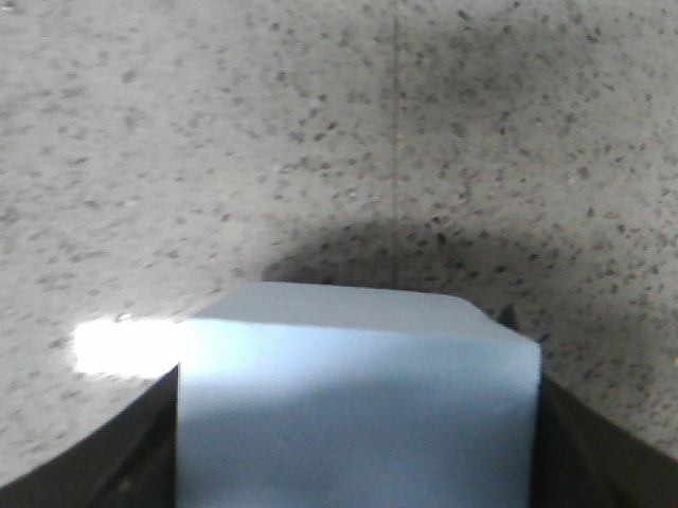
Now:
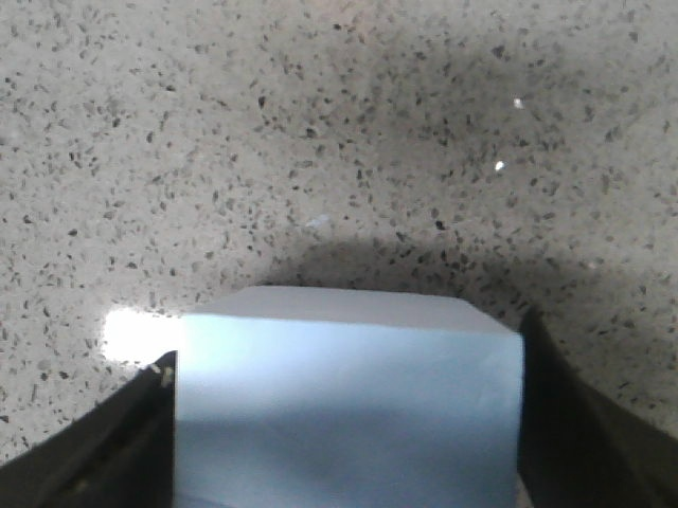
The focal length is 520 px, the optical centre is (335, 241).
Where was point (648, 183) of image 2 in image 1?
[174, 120]
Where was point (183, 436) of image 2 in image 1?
moved
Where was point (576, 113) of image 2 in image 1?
[97, 58]
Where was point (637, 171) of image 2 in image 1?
[161, 110]
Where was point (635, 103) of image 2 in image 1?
[151, 43]
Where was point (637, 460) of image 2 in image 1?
on the gripper
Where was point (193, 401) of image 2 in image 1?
moved
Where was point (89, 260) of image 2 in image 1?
out of view
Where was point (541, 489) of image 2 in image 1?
on the gripper
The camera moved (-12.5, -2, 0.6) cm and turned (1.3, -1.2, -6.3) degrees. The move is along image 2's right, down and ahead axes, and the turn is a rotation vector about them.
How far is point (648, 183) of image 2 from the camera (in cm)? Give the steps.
Same point in image 1: (174, 120)
Lens distortion: small
Without the rotation = (174, 120) rotated by (-1.3, 1.2, 6.3) degrees = (200, 117)
Parallax in x = 200 - 648 = -448 px
Pixels from centre = 200 - 335 = -135 px
Depth = (focal length · move right - pixels from centre · move ahead) / parallax = (520 · (-12.5) - (-135) · 0.6) / (-448) = (-6500 - (-81)) / (-448) = -6419 / (-448) = 14.3 cm
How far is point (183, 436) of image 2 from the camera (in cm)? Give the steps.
Same point in image 1: it moved, so can't triangulate
Depth ≈ 8.9 cm
